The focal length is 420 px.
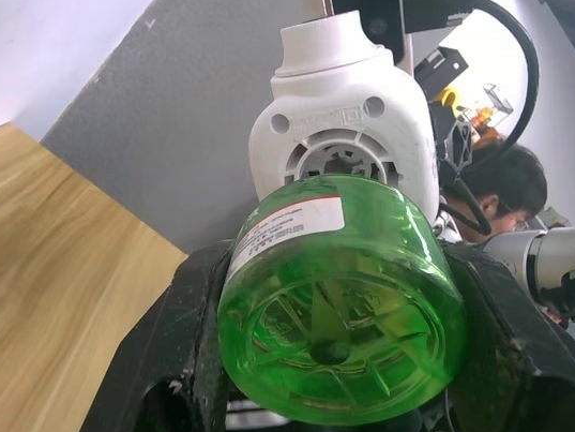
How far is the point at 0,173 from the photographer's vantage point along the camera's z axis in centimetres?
43.6

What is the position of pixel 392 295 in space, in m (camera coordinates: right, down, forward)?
(0.017, 0.012, 0.066)

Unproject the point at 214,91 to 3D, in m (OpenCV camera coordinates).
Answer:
(-0.124, -0.213, 0.730)

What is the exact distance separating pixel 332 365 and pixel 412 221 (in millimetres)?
30

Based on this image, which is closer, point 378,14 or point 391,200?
point 391,200

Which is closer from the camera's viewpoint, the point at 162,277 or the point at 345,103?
the point at 345,103

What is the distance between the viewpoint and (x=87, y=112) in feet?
2.369

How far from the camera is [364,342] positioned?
7.2 centimetres

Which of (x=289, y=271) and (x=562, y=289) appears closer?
(x=289, y=271)

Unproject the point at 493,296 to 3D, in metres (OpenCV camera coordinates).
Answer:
(0.033, 0.013, 0.066)

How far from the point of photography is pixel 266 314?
70mm

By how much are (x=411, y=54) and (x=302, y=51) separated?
11.1cm

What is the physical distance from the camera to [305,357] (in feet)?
0.245

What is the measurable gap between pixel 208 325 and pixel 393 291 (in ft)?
0.097

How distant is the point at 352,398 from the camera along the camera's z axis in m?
0.077

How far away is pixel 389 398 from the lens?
0.249 ft

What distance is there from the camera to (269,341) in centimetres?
7.3

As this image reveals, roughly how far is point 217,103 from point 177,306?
0.716 metres

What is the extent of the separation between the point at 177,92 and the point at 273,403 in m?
0.713

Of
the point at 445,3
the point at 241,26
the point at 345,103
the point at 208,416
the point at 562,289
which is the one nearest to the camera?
the point at 208,416

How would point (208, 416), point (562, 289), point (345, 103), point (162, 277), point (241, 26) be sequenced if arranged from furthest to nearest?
point (241, 26) > point (162, 277) > point (562, 289) > point (345, 103) > point (208, 416)

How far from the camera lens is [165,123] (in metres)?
0.751
